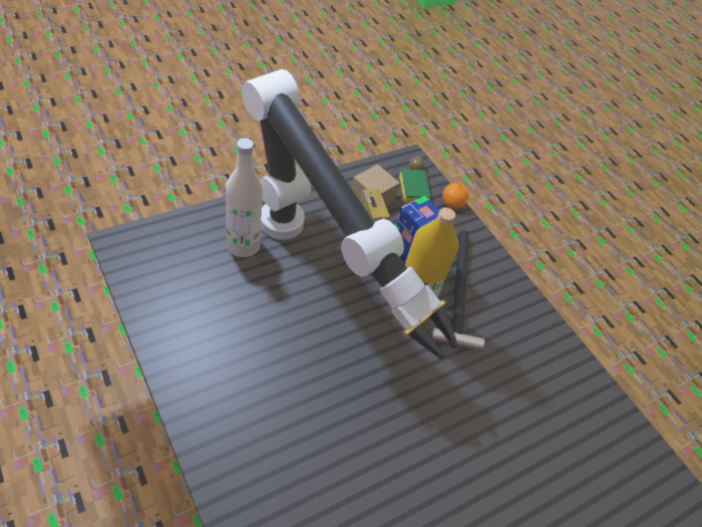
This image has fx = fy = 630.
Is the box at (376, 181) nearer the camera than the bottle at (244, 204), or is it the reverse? the bottle
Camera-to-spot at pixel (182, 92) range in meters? 2.72 meters
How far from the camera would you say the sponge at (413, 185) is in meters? 1.63 meters
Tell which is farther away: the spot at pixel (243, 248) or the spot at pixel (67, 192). the spot at pixel (67, 192)
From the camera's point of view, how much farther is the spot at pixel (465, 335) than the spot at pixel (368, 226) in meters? 0.19 meters
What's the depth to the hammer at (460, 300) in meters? 1.42 meters
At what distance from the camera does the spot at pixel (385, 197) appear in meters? 1.57 meters
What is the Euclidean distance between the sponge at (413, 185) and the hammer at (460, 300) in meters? 0.37 meters
